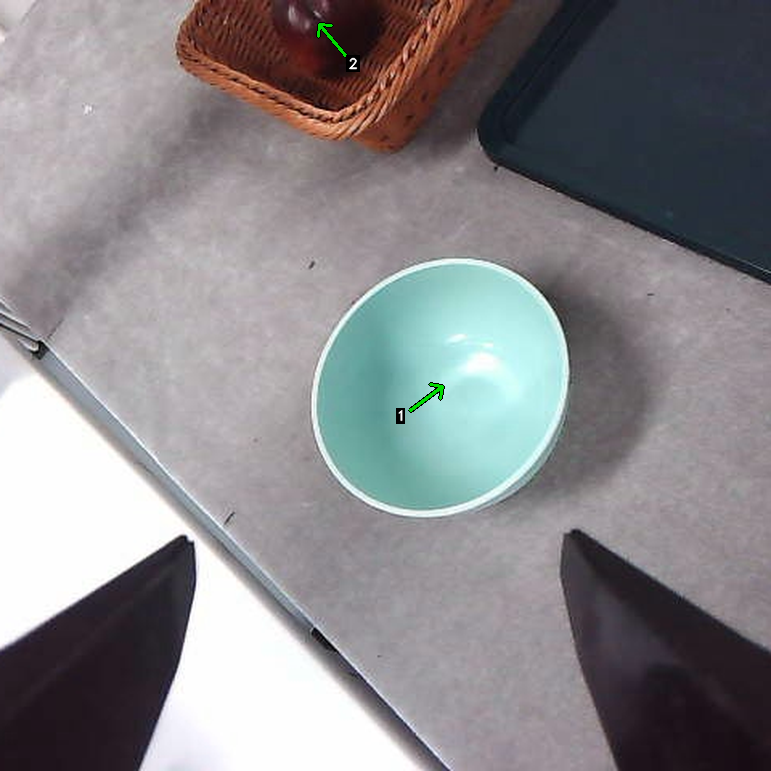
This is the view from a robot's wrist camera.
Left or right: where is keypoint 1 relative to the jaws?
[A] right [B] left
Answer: A
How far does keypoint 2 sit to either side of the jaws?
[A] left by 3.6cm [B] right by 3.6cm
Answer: A
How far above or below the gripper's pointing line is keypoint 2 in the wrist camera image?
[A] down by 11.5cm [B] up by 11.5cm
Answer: B
